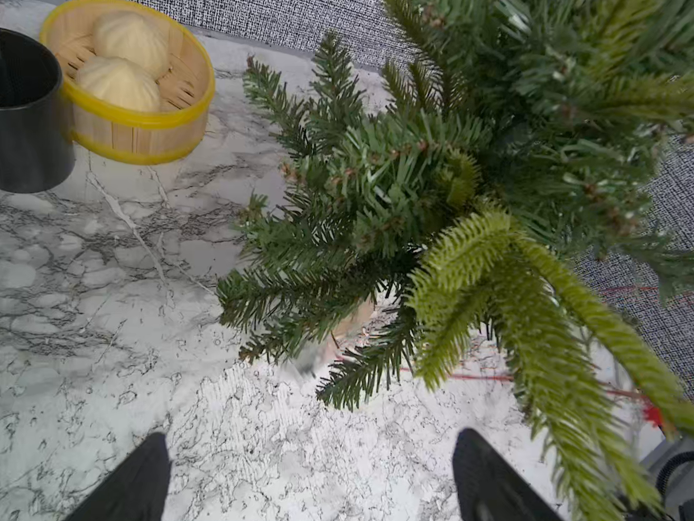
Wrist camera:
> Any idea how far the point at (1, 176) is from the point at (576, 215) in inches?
16 in
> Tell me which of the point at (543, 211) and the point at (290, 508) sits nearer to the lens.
The point at (543, 211)
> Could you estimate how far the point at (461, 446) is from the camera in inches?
3 in
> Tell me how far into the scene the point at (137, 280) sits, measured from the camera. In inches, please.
12 in
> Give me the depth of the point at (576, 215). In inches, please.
7 in
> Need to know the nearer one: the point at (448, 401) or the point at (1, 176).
The point at (1, 176)
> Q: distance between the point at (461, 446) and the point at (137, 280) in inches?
12 in
